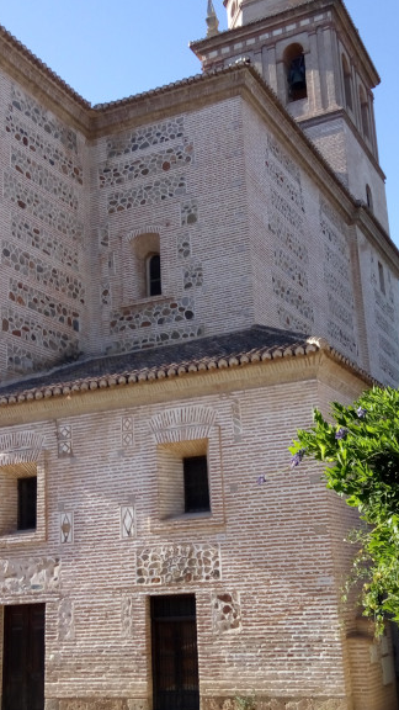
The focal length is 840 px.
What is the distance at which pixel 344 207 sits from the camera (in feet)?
60.8

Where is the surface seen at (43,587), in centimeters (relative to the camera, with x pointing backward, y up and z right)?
(-1039, -288, -194)

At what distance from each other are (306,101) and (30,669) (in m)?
14.8

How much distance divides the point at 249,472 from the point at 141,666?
8.41 feet

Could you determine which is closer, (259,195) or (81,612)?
(81,612)

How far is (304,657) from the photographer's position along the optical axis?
9.00 m

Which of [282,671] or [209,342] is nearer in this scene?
[282,671]

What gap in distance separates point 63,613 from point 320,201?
10358 mm

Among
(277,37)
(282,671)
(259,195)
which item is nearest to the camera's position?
(282,671)

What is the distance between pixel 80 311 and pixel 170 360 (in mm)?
3786

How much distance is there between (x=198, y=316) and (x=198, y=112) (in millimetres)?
3635

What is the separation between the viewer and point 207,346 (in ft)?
39.4

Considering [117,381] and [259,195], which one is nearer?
[117,381]

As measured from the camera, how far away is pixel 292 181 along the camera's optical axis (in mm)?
15690

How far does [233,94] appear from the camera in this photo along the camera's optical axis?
45.7 ft

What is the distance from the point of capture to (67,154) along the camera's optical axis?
1491 cm

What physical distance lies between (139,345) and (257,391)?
437 cm

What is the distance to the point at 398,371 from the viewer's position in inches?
811

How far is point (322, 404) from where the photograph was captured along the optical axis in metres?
9.77

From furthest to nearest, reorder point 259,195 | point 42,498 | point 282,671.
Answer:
point 259,195
point 42,498
point 282,671

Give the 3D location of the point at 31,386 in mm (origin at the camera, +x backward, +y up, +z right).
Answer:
(-11756, -441, -2362)

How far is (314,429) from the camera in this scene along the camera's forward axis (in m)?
5.14

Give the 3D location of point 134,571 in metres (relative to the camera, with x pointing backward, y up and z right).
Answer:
(-10.00, -2.58, -0.77)
